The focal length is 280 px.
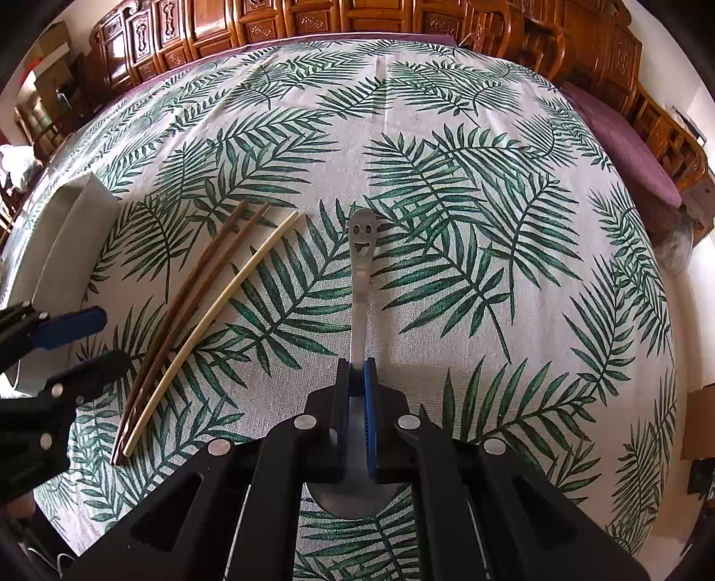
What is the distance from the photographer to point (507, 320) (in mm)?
135

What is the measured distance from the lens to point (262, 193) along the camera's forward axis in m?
0.173

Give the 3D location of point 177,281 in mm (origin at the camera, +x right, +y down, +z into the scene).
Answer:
(-115, -13, 151)

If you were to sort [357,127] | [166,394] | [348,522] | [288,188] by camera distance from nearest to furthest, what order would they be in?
[348,522] → [166,394] → [288,188] → [357,127]

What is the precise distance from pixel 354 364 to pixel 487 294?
8.2 cm

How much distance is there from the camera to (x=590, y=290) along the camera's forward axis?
5.46 inches

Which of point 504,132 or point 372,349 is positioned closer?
point 372,349

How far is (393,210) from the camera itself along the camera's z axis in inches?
6.39

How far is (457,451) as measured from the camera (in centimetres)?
7.1

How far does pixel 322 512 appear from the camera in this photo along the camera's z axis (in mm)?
103

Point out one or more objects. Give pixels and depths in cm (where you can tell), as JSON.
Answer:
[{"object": "spoon", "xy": [359, 277], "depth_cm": 14.4}, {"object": "tray", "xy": [67, 241]}]

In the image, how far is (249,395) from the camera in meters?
0.125

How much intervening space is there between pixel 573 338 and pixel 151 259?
0.288m

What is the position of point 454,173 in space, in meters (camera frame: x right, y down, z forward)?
(0.071, -0.092, 0.175)

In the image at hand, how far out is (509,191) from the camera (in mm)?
169

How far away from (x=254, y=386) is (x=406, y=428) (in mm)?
83

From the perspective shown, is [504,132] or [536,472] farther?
[504,132]

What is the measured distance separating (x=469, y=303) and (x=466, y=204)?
0.233 ft
